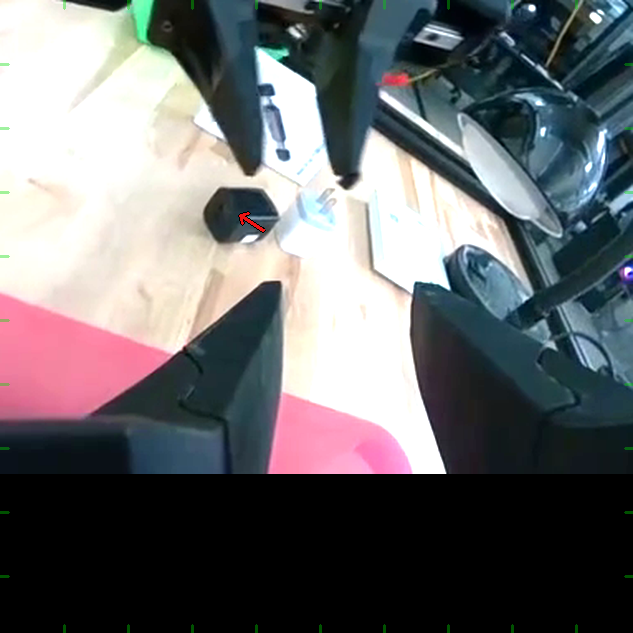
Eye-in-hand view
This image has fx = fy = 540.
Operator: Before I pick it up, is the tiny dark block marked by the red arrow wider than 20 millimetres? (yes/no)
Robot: yes
